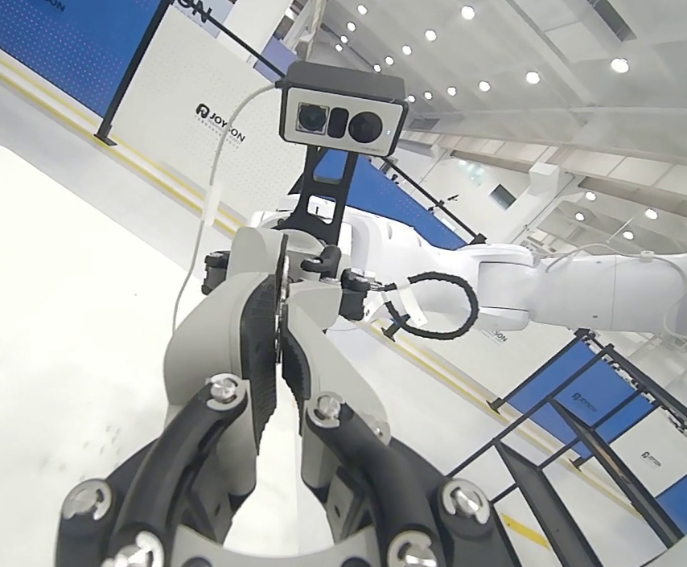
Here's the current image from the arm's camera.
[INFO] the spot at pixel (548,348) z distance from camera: 12.9 ft
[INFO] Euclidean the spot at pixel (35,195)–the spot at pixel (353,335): 8.9 ft
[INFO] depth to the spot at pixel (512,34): 15.9 ft
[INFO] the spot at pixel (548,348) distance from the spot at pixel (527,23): 11.7 ft
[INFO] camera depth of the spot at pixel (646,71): 13.6 ft
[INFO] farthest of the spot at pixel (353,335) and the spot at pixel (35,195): the spot at pixel (353,335)
